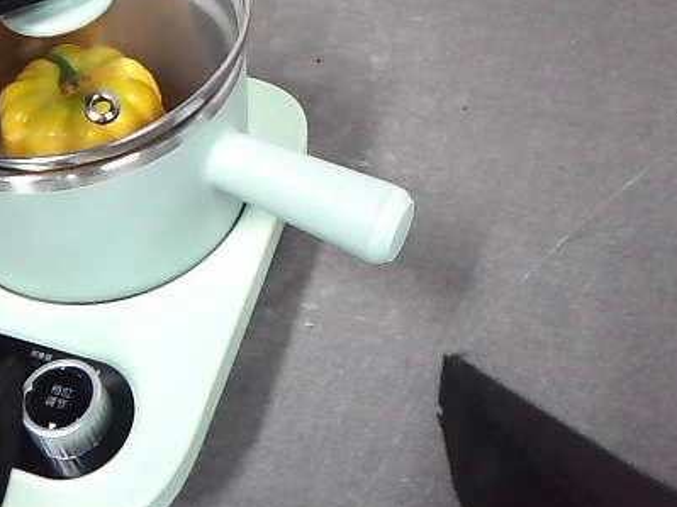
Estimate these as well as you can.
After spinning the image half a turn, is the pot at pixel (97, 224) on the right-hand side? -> Yes
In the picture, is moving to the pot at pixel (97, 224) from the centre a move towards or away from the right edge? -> Away from
